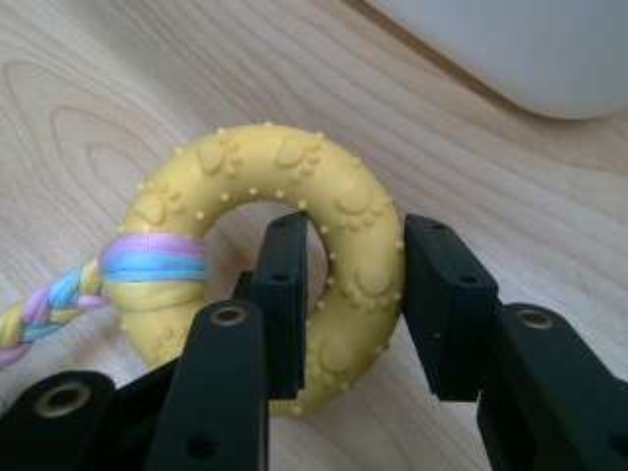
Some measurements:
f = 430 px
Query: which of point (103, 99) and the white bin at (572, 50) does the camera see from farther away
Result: Point (103, 99).
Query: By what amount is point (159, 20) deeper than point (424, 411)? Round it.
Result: 0.05 m.
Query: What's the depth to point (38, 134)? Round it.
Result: 0.15 m.
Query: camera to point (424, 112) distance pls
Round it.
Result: 0.15 m.
